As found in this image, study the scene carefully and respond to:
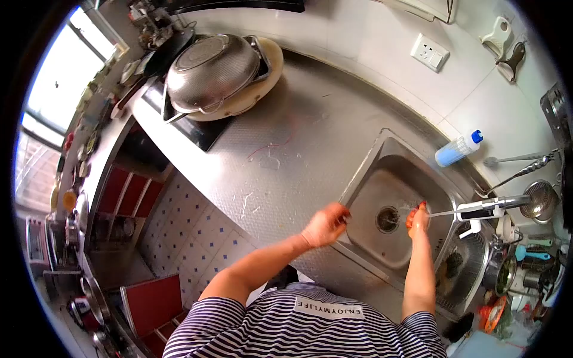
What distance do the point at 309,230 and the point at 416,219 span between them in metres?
0.33

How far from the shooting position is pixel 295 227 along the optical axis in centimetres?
48.8

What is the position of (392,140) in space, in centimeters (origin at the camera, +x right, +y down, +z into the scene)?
(30.2, -14.5, 50.6)

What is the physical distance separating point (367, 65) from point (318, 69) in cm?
23.1

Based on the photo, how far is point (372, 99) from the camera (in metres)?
0.54

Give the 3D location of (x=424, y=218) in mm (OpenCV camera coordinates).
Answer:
(370, 92, 427)

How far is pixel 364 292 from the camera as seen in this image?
44.4 cm

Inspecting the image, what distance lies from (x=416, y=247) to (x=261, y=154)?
1.711 ft

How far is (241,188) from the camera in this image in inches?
20.49

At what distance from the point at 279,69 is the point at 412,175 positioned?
1.938 feet

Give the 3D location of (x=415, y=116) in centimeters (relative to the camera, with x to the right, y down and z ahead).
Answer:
(40.6, -23.9, 49.5)

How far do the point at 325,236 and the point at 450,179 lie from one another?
0.49 meters

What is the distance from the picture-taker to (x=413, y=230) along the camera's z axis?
0.44m

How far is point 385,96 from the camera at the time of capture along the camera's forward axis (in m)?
0.51

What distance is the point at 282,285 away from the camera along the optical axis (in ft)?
1.86

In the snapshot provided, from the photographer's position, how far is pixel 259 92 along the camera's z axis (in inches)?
19.30

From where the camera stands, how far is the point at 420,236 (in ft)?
1.34
